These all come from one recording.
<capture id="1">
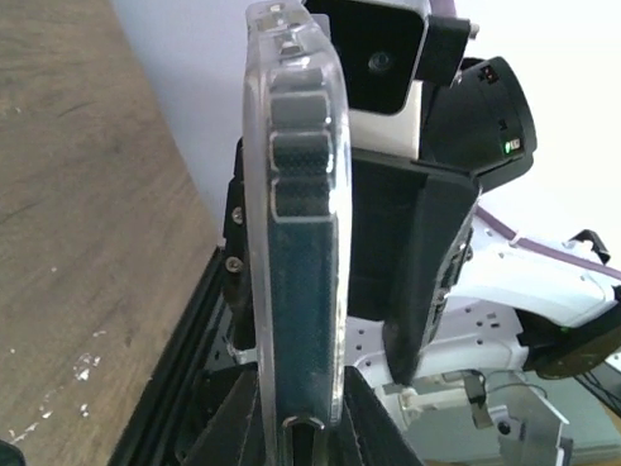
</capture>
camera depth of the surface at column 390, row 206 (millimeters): 192
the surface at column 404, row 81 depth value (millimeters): 175
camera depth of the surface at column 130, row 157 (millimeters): 563
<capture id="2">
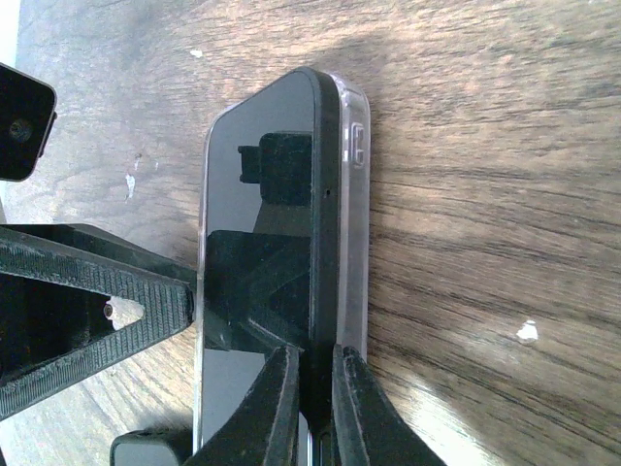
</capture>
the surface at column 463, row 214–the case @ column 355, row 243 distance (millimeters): 27
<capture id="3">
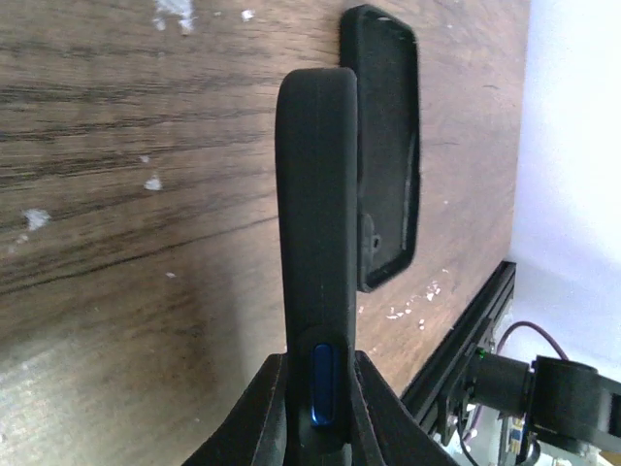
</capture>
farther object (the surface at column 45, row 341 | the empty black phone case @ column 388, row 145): empty black phone case @ column 388, row 145
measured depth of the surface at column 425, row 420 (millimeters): 364
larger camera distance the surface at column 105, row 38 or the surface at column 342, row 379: surface at column 105, row 38
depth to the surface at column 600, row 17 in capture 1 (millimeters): 650
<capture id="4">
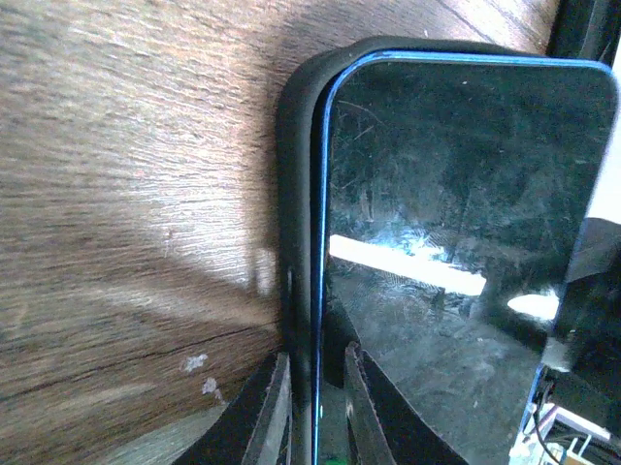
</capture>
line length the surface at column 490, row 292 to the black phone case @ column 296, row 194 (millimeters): 70
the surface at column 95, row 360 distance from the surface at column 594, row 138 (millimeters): 128
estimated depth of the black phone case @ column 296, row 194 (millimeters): 76
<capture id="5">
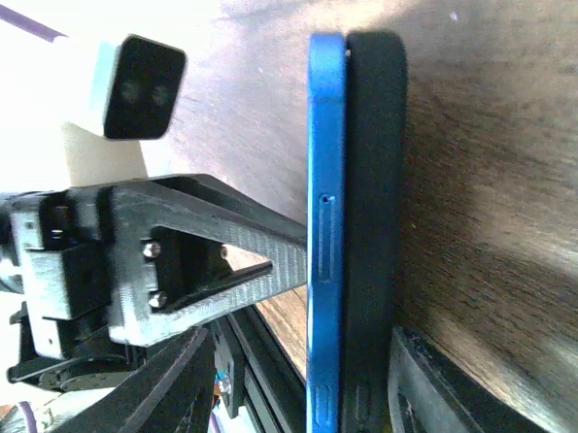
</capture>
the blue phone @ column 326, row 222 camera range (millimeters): 84
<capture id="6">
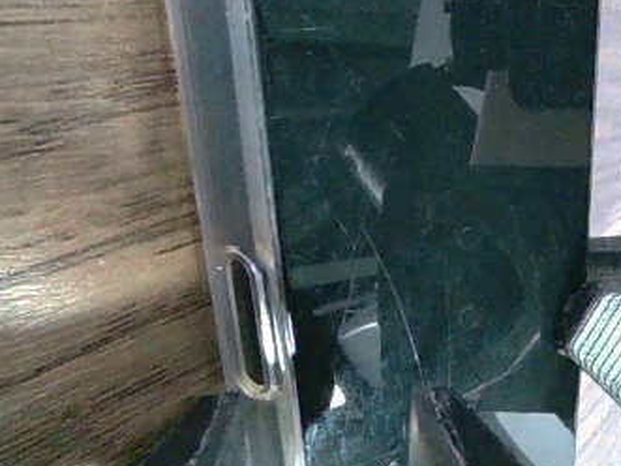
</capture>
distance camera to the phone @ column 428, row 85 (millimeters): 94
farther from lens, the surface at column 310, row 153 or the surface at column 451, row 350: surface at column 451, row 350
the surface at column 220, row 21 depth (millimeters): 74
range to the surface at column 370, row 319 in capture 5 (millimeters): 91
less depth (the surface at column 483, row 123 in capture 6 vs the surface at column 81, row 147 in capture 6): surface at column 81, row 147 in capture 6
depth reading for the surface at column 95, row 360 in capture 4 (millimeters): 63
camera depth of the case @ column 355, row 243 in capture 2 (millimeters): 96
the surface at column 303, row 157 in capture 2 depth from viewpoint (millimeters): 97
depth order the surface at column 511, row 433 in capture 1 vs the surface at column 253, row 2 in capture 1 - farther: surface at column 511, row 433 in capture 1
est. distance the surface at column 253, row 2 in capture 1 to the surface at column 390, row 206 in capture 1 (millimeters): 575
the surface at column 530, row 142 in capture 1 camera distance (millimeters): 258
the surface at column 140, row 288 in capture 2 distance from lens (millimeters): 124
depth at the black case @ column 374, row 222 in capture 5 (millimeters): 86
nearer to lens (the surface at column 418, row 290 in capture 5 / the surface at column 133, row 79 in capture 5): surface at column 418, row 290 in capture 5
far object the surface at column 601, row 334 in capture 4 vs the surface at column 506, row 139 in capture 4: surface at column 601, row 334 in capture 4
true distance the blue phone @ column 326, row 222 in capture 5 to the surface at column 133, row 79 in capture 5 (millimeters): 111
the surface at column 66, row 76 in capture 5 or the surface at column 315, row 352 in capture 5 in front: surface at column 315, row 352 in capture 5
